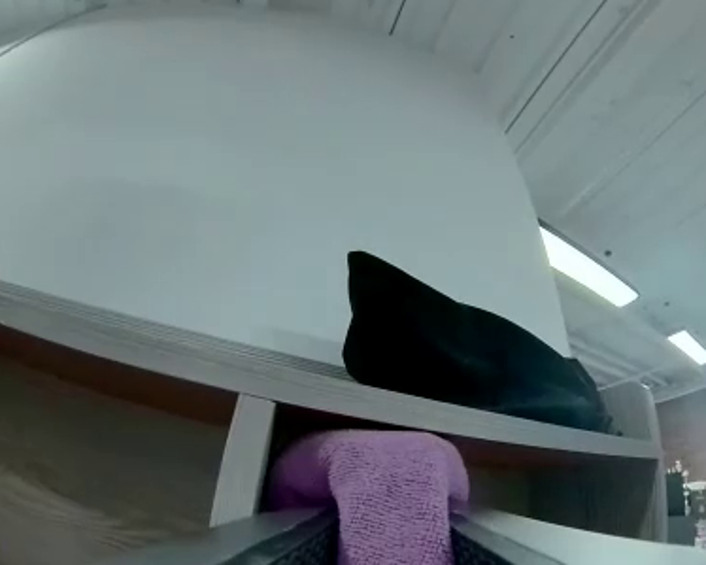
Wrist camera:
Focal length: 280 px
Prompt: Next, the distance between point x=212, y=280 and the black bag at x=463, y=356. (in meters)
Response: 0.218 m

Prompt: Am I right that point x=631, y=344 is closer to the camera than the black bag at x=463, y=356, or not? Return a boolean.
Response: false

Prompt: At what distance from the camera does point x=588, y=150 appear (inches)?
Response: 52.3 in

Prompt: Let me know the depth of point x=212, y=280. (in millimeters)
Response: 250 mm

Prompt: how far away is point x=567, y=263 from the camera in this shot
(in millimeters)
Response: 1439 mm

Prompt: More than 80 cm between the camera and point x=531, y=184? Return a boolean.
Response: true

